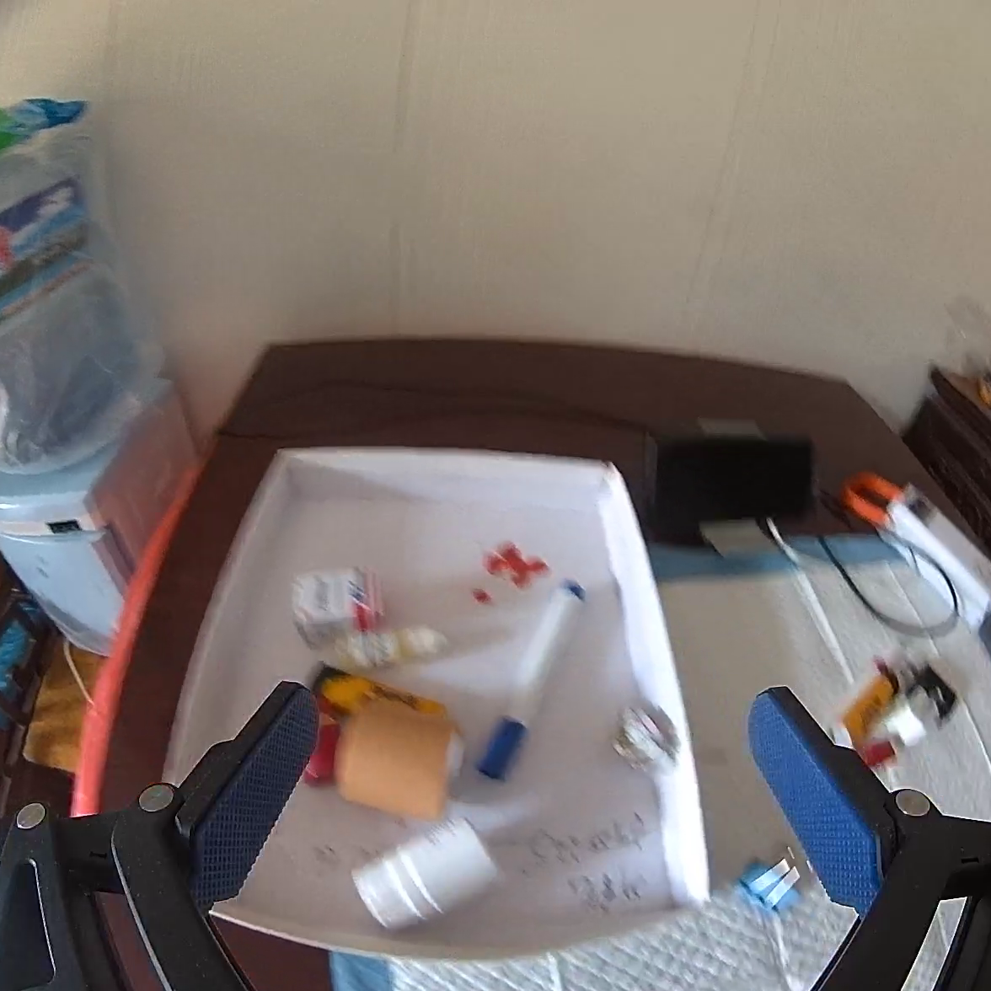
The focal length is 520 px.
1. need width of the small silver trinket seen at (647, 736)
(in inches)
1.3 inches or so.
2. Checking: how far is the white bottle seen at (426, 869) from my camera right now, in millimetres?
The depth is 183 millimetres.
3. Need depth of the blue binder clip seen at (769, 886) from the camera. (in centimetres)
Close to 21.1 centimetres.
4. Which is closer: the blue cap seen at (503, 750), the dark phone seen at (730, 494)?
The blue cap is closer to the camera.
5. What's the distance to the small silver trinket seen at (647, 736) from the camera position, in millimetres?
About 246 millimetres from the camera.
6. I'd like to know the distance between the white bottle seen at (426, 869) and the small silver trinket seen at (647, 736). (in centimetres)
approx 12.6 centimetres
